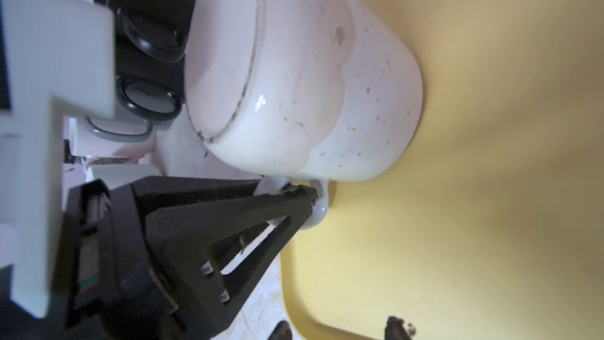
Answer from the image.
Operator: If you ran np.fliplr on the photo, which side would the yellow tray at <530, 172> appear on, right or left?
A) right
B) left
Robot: B
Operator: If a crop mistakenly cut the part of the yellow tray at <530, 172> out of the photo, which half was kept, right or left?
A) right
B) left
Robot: B
